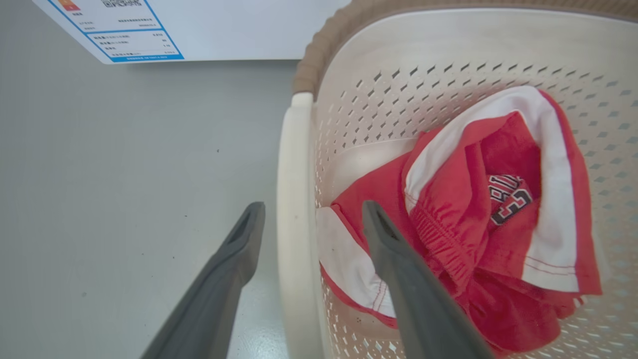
[request] whats closer to the camera pixel 421,315 or pixel 434,177
[reply] Pixel 421,315
[request] What's the z-distance of pixel 390,343 from the camera? (Unit: cm)
[reply] About 18.5 cm
[request] How far off is pixel 535,36 from whoever took this picture? (Unit: cm)
[reply] About 14.5 cm
[request] What's the distance from my viewpoint to pixel 101,333? (Unit: cm)
[reply] About 20.7 cm
[request] What's the depth to pixel 377,61? (Unit: cm)
[reply] About 14.7 cm
[request] From pixel 390,343, how far is pixel 188,105? (Unit: cm)
[reply] About 29.2 cm
[request] depth of pixel 188,105
(Unit: cm)
[reply] About 25.8 cm
